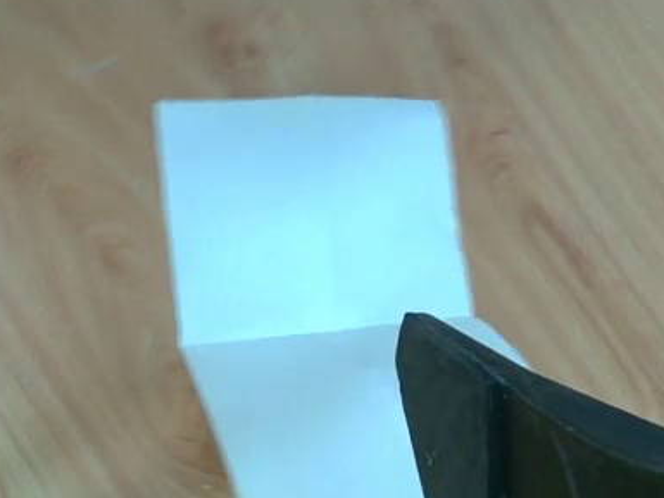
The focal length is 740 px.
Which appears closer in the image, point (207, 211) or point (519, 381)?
point (519, 381)

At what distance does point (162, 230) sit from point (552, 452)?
0.24m

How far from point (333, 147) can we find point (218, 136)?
5.6cm

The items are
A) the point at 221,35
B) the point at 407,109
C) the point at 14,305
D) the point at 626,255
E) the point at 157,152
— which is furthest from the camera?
the point at 626,255

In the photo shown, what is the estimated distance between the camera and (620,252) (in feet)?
1.34

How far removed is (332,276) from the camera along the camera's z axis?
336 mm

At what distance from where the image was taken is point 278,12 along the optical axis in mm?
354

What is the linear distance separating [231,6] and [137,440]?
0.20 meters

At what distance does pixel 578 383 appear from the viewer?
38.0cm

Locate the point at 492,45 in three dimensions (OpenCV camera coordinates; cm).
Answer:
(8.2, -10.7, 40.3)

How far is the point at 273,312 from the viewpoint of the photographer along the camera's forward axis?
1.054 ft

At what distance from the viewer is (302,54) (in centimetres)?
35.5

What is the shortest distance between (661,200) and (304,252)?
0.21m

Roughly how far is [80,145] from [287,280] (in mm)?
107

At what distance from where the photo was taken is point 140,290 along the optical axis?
29.8 centimetres

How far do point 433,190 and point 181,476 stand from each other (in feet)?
0.58

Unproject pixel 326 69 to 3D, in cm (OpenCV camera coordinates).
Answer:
(-0.4, -8.6, 35.8)

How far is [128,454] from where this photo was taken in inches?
11.16

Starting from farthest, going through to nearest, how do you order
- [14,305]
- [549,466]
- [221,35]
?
[221,35] → [14,305] → [549,466]

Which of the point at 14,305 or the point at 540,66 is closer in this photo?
the point at 14,305

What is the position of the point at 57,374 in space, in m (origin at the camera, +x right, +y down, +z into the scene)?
(-0.107, 0.050, 0.278)

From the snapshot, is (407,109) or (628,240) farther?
(628,240)

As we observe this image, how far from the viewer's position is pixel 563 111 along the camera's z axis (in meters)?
0.41
